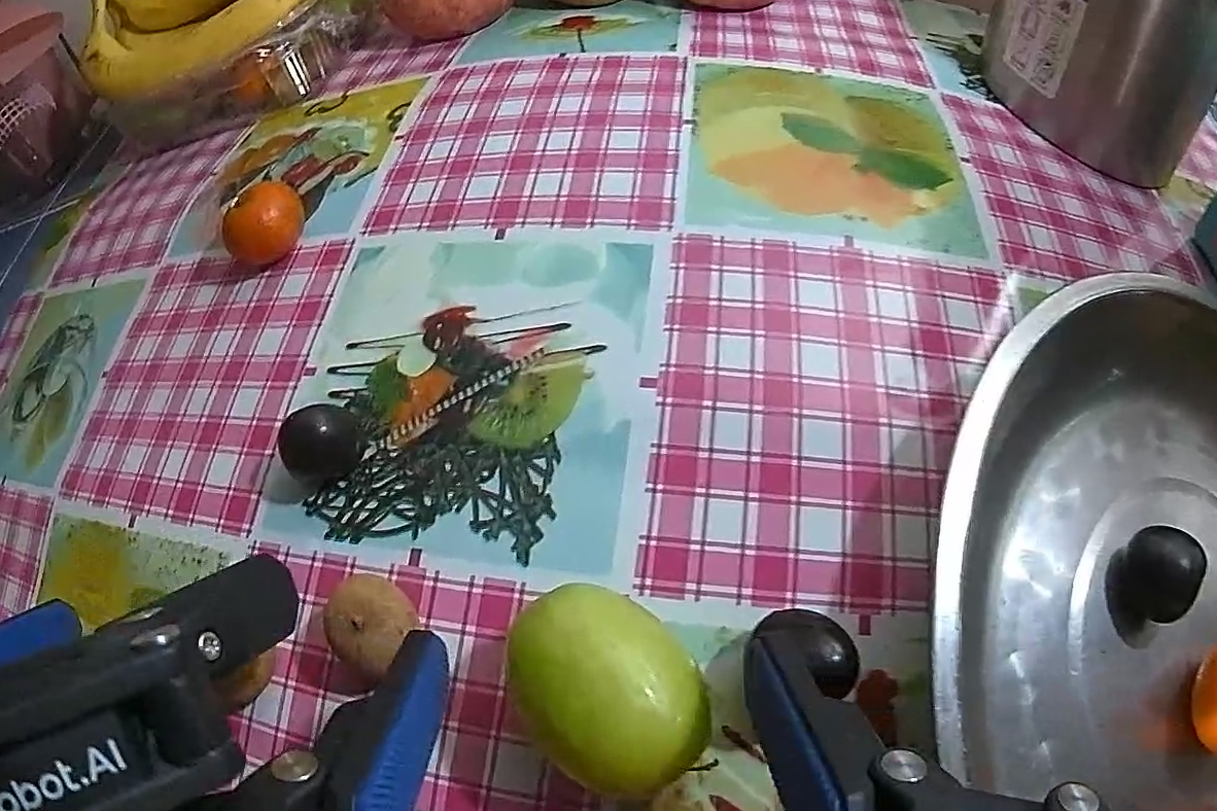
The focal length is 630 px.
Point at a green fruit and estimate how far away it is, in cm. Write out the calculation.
Pixel: (607, 692)
Edges: (538, 746), (670, 633)
Span in pixels = sqrt((670 - 538)**2 + (746 - 633)**2) = 174 px
Actual span ~ 3.6 cm
Depth = focal length * actual span / span in pixels = 630 * 3.6 / 174 = 13.0 cm
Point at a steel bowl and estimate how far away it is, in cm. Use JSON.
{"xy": [1054, 464], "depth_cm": 15.4}
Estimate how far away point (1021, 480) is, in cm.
15.2
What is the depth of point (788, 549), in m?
0.160
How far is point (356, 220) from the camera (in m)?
0.231
